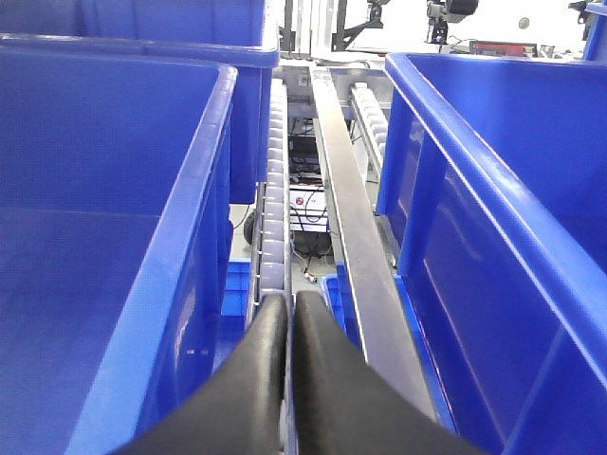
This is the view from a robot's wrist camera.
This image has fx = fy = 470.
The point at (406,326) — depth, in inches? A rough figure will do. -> approximately 13 in
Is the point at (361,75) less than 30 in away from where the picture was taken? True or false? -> false
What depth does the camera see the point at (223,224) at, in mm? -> approximately 370 mm
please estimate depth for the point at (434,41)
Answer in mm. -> approximately 1827 mm
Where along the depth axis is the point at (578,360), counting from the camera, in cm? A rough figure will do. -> approximately 17 cm
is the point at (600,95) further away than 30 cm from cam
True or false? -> true
